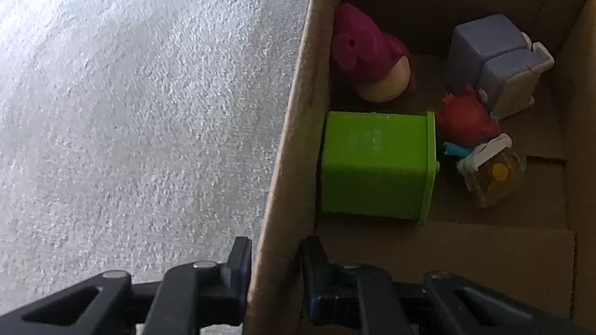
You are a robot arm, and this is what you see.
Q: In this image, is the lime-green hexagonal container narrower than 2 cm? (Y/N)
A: N
